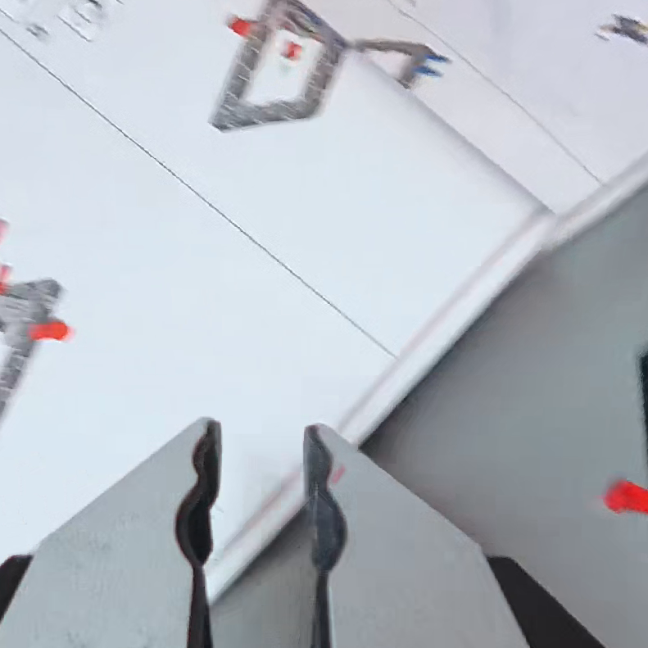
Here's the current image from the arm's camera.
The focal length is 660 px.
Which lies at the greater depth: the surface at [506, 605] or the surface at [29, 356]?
surface at [29, 356]
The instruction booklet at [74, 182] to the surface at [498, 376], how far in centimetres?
14.9
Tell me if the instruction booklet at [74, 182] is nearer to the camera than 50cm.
Yes
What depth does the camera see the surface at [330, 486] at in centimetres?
10.6
